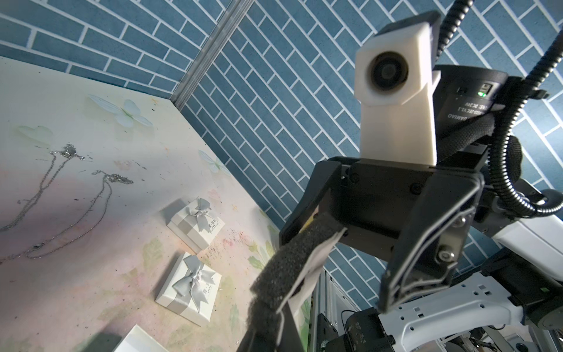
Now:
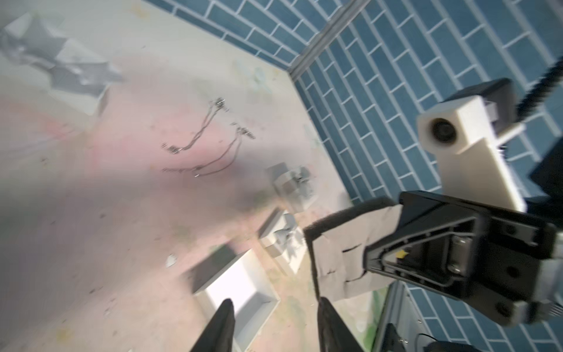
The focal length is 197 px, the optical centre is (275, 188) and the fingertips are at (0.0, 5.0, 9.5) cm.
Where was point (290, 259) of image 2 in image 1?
[199, 307]
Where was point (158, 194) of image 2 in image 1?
out of view
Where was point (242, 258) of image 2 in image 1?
[126, 340]
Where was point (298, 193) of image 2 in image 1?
[197, 229]
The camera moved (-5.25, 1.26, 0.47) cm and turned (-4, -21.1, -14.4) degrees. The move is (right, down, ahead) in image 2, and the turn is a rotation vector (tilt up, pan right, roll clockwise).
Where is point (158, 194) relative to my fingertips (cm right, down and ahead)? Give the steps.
Same point in image 1: out of view, so can't triangulate
Depth ≈ 22.2 cm
Right of the camera = (x - centre x) · depth / focal length = (158 - 275) · 22.2 / 197 = -13.2 cm
Down from the camera = (y - centre y) · depth / focal length = (194 - 188) · 22.2 / 197 = 0.7 cm
From the fingertips = (right, down, depth) - fingertips = (-13.2, 0.7, 22.2) - (0.0, 5.0, 9.5) = (-13.2, -4.3, 12.7) cm
Would the fingertips close on that exact spot? no
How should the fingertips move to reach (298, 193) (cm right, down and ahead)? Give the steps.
Same point in image 1: (197, 229)
Lens distortion: small
Corrected for the turn = (197, 229) rotated by (4, 21.1, 14.4) degrees = (268, 202)
Parallax in x = 268 - 298 = -30 px
Pixels from centre = 268 - 275 = -7 px
Depth = (focal length · move right - pixels from centre · move ahead) / parallax = (197 · (-5.25) - (-7) · 0.47) / (-30) = (-1034.25 - (-3.29)) / (-30) = -1030.96 / (-30) = 34.4 cm
Right of the camera = (x - centre x) · depth / focal length = (298 - 275) · 34.4 / 197 = 4.0 cm
Down from the camera = (y - centre y) · depth / focal length = (193 - 188) · 34.4 / 197 = 0.9 cm
From the fingertips = (right, down, depth) - fingertips = (4.0, 0.9, 34.4) - (0.0, 5.0, 9.5) = (4.0, -4.1, 24.9) cm
Would the fingertips close on that exact spot? no
